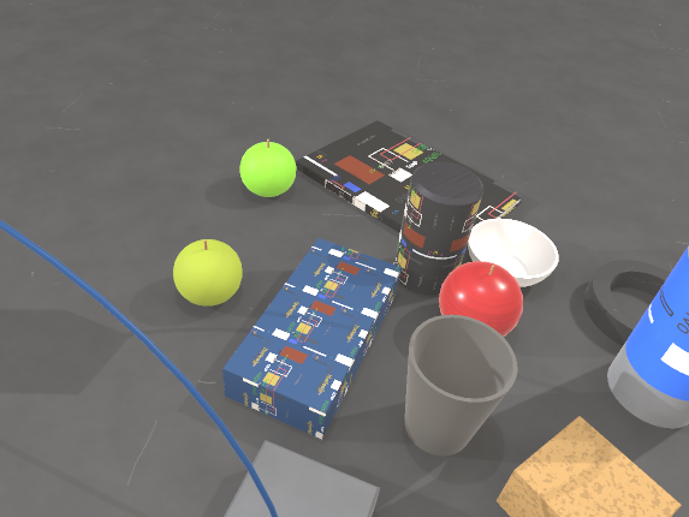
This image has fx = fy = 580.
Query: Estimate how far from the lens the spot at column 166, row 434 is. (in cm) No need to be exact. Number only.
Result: 45
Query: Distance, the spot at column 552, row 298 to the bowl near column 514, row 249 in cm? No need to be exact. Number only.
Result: 7
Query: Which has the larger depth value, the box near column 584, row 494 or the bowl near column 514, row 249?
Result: bowl
